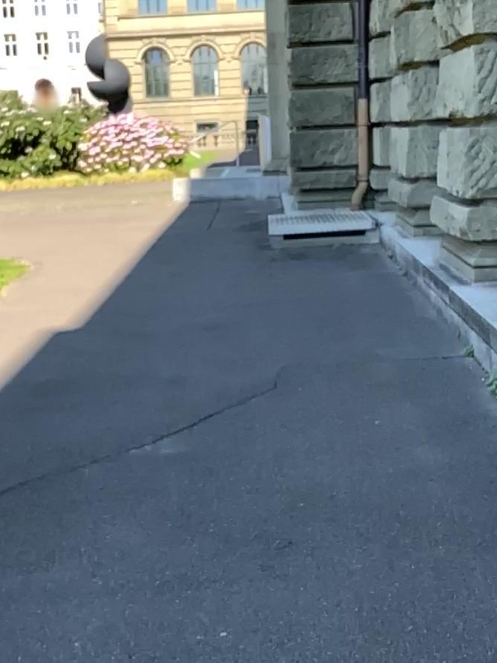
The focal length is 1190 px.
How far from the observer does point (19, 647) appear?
3464 millimetres

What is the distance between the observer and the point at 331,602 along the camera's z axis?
12.1 ft

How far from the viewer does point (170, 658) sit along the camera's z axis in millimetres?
3362

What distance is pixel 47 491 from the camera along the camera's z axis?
483 cm

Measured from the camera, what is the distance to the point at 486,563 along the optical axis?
3907mm

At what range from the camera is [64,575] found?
399 cm
